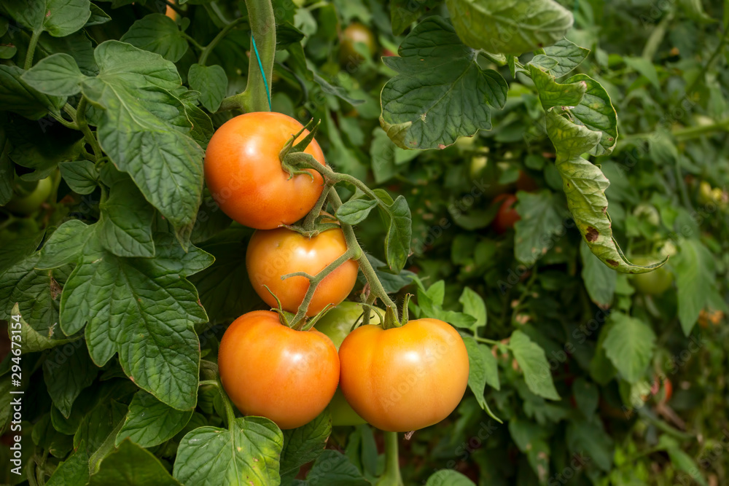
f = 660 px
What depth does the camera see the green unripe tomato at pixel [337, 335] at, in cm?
44.9 cm

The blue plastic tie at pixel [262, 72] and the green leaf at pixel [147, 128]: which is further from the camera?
the blue plastic tie

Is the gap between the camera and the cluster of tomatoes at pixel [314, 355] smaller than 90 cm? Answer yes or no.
yes

